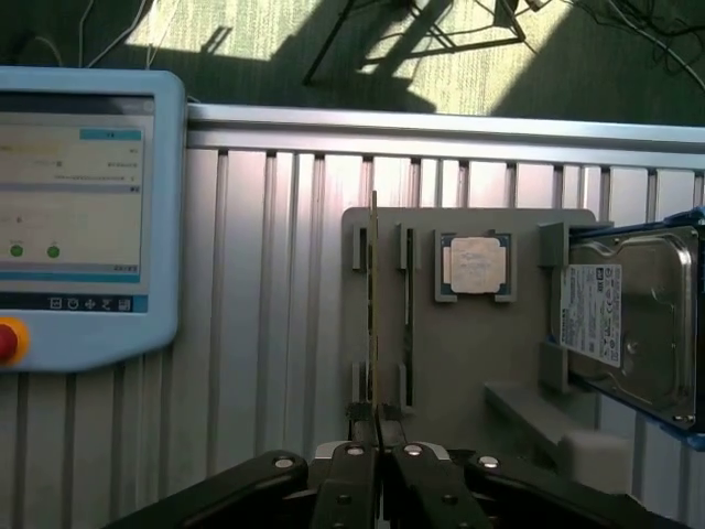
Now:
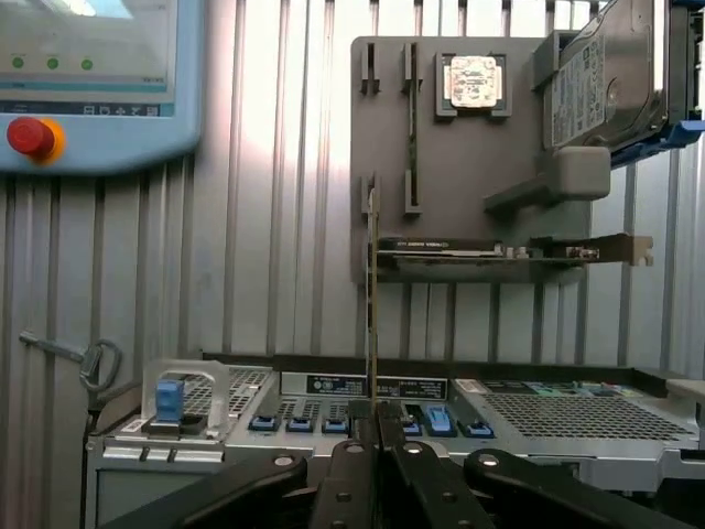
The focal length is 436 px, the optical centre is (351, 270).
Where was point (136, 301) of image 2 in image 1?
[110, 490]
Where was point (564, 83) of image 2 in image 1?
[574, 284]
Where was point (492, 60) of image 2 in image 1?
[496, 241]
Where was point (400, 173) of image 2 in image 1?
[395, 362]
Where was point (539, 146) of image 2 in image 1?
[545, 330]
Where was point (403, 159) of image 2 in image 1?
[398, 347]
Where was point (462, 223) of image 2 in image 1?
[461, 412]
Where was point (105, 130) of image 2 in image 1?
[73, 328]
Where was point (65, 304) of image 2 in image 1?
[33, 494]
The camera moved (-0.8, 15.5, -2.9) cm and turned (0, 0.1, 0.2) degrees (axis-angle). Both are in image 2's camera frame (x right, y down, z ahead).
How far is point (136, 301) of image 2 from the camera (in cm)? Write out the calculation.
Match in image 1: (110, 490)
Lens distortion: small
Corrected for the turn = (110, 490) rotated by (0, -0.1, -0.2) degrees = (110, 491)
Disparity in y = 491 - 301 = 190 px
Pixels from centre = 491 - 270 = 221 px
Depth = (focal length · move down - pixels from centre · move ahead) / disparity = (436 · 15.5 - 221 · (-2.9)) / 190 = (6758 - (-640.9)) / 190 = 7398.9 / 190 = 38.9 cm
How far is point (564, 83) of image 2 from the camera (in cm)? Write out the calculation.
Match in image 1: (574, 284)
Lens distortion: small
Corrected for the turn = (574, 284) rotated by (0, -0.1, -0.2) degrees = (573, 283)
Disparity in y = 283 - 83 = 200 px
Pixels from centre = 283 - 270 = 13 px
Depth = (focal length · move down - pixels from centre · move ahead) / disparity = (436 · 15.5 - 13 · (-2.9)) / 200 = (6758 - (-37.7)) / 200 = 6795.7 / 200 = 34.0 cm
